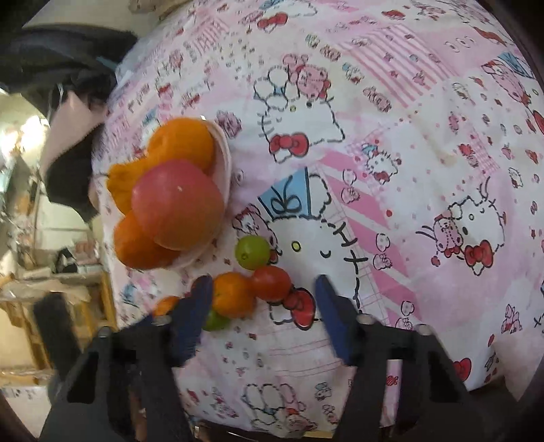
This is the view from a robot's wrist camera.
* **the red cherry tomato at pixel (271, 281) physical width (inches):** 1.2
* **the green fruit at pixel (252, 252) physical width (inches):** 1.2
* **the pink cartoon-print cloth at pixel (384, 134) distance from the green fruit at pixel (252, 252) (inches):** 5.9
